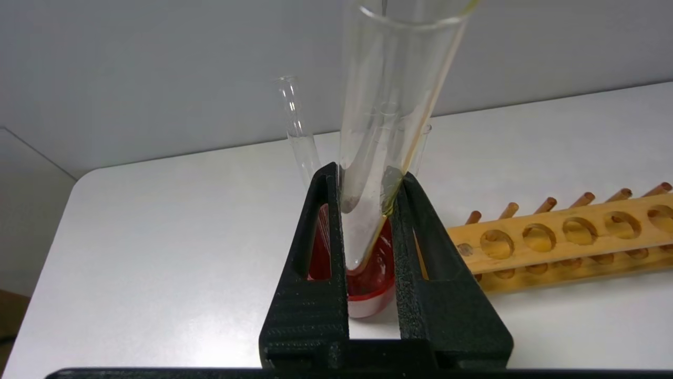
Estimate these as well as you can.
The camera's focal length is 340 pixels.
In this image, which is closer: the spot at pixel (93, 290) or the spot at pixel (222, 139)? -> the spot at pixel (93, 290)
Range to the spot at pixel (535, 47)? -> 351 millimeters
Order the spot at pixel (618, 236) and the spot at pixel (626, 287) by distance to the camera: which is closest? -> the spot at pixel (618, 236)
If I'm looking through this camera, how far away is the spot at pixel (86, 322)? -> 329 millimeters
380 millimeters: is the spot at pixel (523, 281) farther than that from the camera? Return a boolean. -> false
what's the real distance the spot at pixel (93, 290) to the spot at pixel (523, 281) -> 416 millimeters
